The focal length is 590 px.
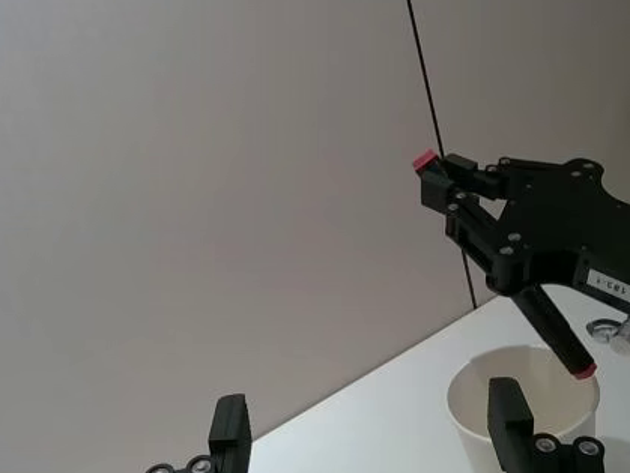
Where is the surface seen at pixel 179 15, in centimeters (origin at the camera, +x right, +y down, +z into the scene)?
(-10.0, -16.4, 43.7)

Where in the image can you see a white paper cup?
(474, 424)

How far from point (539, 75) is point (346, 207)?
25.8 centimetres

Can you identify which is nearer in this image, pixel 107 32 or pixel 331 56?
pixel 107 32

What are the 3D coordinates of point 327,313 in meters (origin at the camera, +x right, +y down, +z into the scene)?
(0.012, 0.071, 0.559)

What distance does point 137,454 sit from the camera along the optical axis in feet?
1.66

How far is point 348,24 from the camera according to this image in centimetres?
49.7

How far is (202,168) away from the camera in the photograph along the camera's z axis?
18.61 inches

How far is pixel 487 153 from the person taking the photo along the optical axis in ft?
1.96

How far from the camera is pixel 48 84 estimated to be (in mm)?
410

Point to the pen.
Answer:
(523,302)

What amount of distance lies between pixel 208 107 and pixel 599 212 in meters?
0.31

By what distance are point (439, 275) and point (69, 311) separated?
0.35 m

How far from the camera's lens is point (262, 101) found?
1.580 feet

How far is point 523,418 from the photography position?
162 mm

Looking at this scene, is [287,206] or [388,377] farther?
[388,377]

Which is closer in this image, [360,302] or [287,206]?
[287,206]

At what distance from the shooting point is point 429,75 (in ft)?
1.79

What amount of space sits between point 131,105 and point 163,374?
0.22 m
